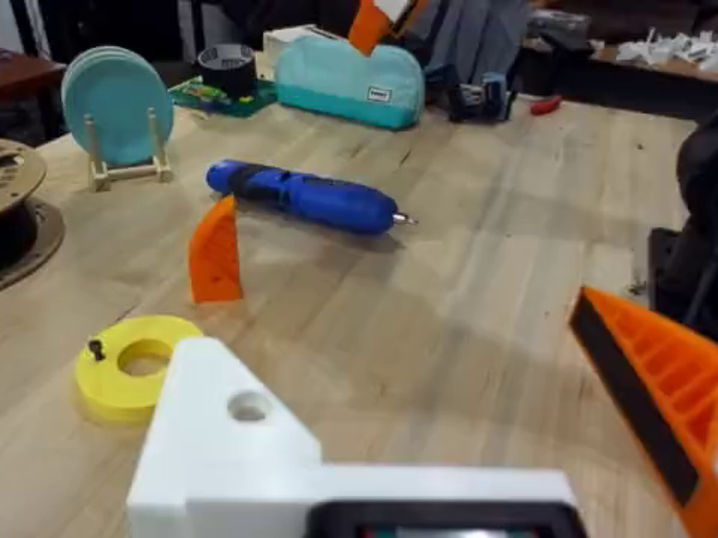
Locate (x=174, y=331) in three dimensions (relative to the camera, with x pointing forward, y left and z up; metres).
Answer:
(0.386, 0.134, -0.045)

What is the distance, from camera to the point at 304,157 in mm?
674

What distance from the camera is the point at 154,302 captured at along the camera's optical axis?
0.432 m

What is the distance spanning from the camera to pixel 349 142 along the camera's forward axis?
721mm

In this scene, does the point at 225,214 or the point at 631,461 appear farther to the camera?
the point at 225,214

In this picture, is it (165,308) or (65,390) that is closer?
(65,390)

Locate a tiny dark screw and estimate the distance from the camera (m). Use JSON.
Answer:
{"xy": [96, 351], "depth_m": 0.350}

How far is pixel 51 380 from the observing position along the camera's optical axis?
0.359m

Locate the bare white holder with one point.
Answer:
(226, 435)

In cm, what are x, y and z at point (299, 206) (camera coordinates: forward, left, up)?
(53.2, 5.8, 6.1)

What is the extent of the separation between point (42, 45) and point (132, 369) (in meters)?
2.651

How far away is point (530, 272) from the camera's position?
19.82 inches

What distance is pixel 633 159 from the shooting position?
72.7 centimetres

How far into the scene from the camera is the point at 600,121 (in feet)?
2.725

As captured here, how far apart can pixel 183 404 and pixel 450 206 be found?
1.643ft

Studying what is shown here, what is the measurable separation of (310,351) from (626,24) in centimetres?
189.1

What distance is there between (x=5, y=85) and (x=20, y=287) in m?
0.960

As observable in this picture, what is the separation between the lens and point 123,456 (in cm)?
31.7
